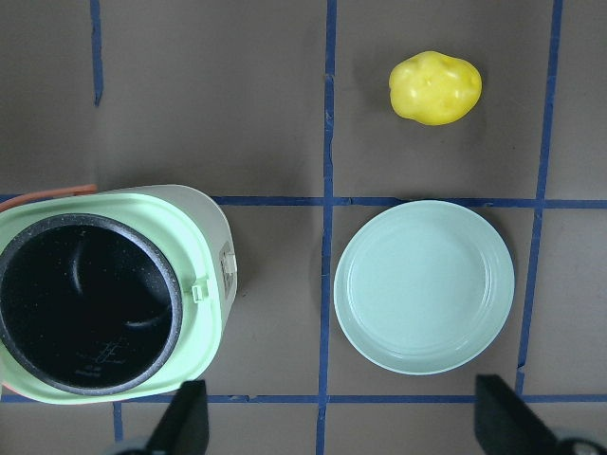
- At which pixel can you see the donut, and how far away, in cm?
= Not in this picture.
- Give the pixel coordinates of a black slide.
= Black slide not found.
